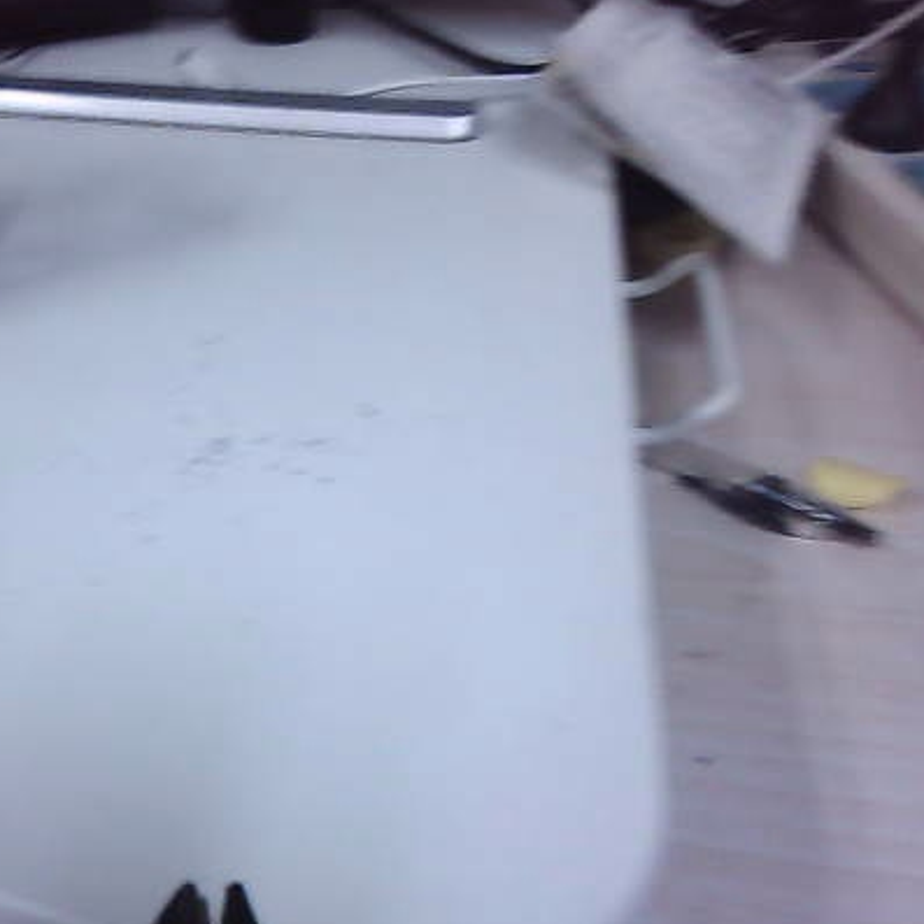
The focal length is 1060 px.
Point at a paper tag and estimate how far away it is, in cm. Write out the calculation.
Position in the image: (704, 119)
Edge pixels: (577, 21), (804, 192)
Span in the image = sqrt((804 - 577)**2 + (192 - 21)**2) = 284 px
Physical span ~ 10.7 cm
Depth = focal length * physical span / span in the image = 1060 * 10.7 / 284 = 39.9 cm
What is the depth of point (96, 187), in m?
0.365
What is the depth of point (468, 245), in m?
0.323
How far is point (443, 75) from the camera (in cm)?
43.4
